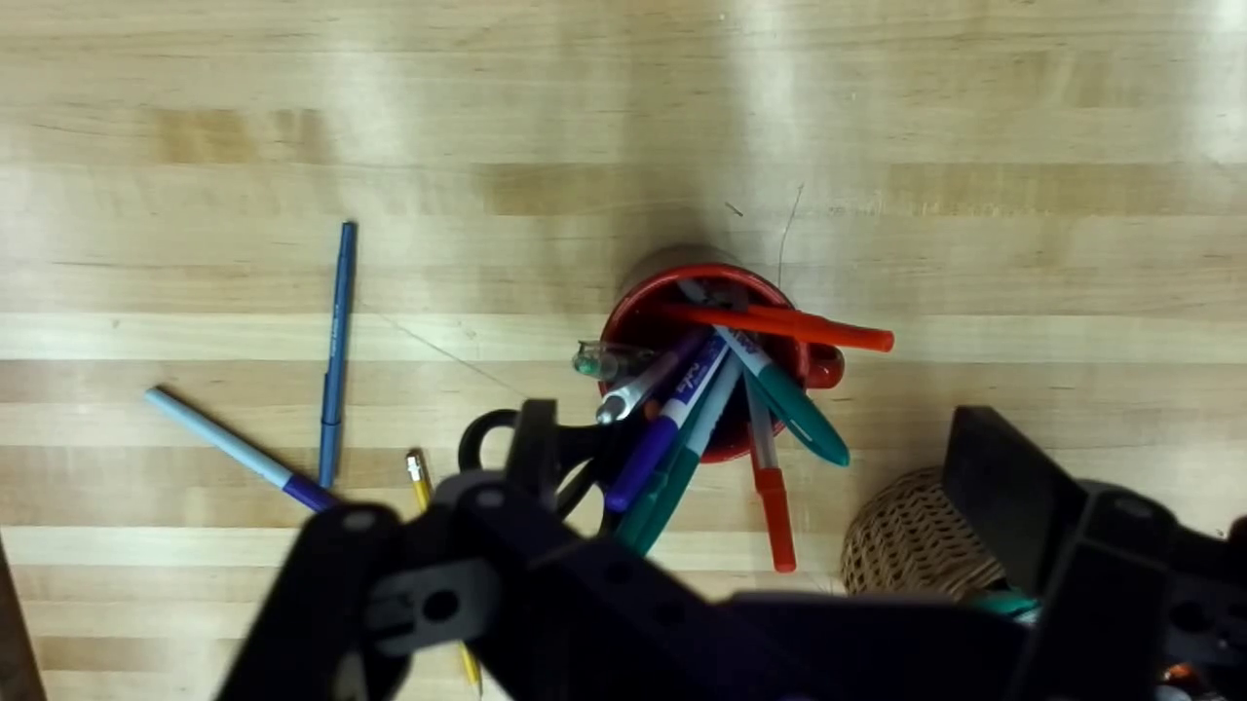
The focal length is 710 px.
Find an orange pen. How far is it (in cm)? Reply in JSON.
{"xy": [768, 319], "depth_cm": 29.8}
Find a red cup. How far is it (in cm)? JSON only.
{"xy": [812, 361], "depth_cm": 31.3}
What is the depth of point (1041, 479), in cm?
12.6
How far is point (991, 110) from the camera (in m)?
0.349
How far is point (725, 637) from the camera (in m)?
0.077
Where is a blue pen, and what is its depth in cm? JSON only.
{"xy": [335, 376], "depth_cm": 38.9}
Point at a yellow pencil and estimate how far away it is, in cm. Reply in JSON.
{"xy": [417, 454], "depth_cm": 40.8}
